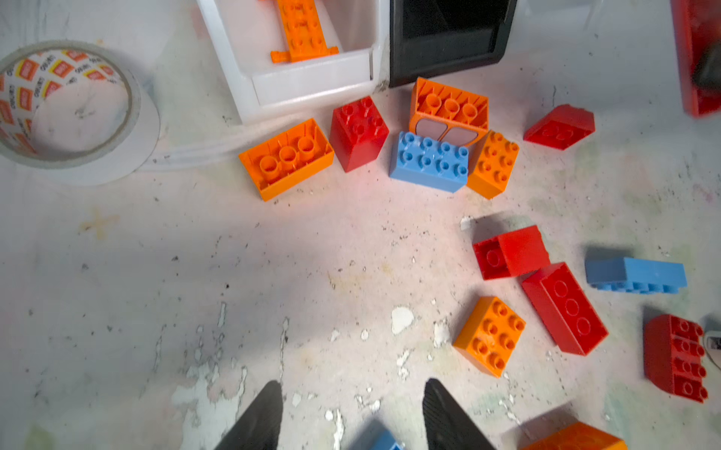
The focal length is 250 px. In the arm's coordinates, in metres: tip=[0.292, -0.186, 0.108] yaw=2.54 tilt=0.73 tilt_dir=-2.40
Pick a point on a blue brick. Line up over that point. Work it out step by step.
Blue brick: pixel (429, 163)
Where the gripper would land: (327, 346)
Offset right in the picture ≈ 0.080 m
Offset up in the picture ≈ 0.134 m
Picture right, in the arm's axes = (cos(yaw), sin(yaw)) = (cos(2.54), sin(2.54)) = (-0.824, 0.566)
Picture up, in the arm's axes = (-sin(yaw), cos(yaw)) = (-0.566, -0.824)
Move = offset right * picture right + offset up * picture up = 0.080 * (-0.824, 0.566) + 0.134 * (-0.566, -0.824) = (-0.142, -0.065) m
New position = tip + move = (0.292, -0.186) + (-0.142, -0.065) = (0.150, -0.251) m
Distance to move = sqrt((-0.142)^2 + (-0.065)^2) = 0.156 m
Already lined up (within 0.02 m)? 0.156 >= 0.02, so no
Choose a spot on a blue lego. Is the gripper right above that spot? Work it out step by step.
Blue lego: pixel (634, 275)
Where the gripper would land: (327, 346)
Offset right in the picture ≈ 0.255 m
Offset up in the picture ≈ 0.049 m
Picture right, in the arm's axes = (cos(yaw), sin(yaw)) = (cos(2.54), sin(2.54)) = (-0.824, 0.566)
Picture up, in the arm's axes = (-sin(yaw), cos(yaw)) = (-0.566, -0.824)
Move = offset right * picture right + offset up * picture up = 0.255 * (-0.824, 0.566) + 0.049 * (-0.566, -0.824) = (-0.238, 0.104) m
New position = tip + move = (0.292, -0.186) + (-0.238, 0.104) = (0.054, -0.082) m
Distance to move = sqrt((-0.238)^2 + 0.104^2) = 0.260 m
Lined up (within 0.02 m)? 0.260 >= 0.02, so no
